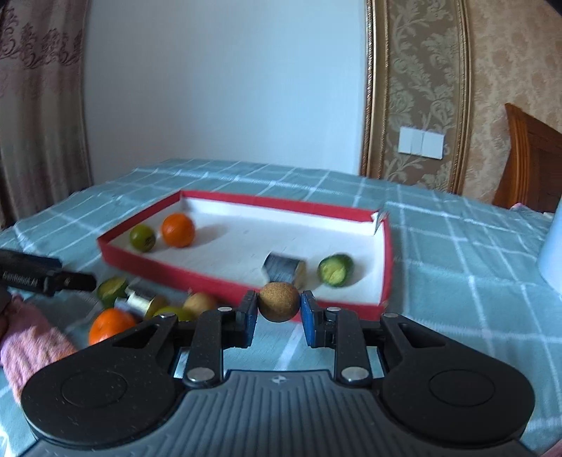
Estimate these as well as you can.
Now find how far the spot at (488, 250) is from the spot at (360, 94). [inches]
27.9 inches
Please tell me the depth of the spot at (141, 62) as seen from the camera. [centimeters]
The spot at (141, 62) sits about 80.3 centimeters away.
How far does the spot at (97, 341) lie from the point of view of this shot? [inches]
Roughly 5.4 inches from the viewpoint.
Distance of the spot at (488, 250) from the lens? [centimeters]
31.3 centimeters, roughly.
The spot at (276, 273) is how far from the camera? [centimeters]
Roughly 23.6 centimeters from the viewpoint.
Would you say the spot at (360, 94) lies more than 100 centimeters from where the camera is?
nope
